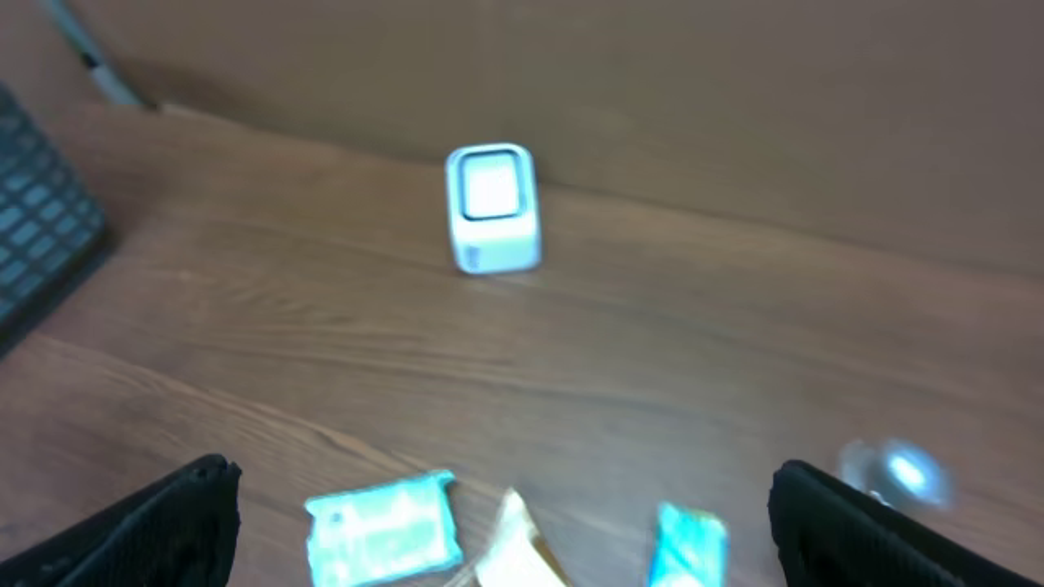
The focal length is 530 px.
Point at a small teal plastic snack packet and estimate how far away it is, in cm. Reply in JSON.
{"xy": [382, 538], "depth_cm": 42.6}
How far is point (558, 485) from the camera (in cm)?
46.5
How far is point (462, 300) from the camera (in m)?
0.59
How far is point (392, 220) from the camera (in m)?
0.67
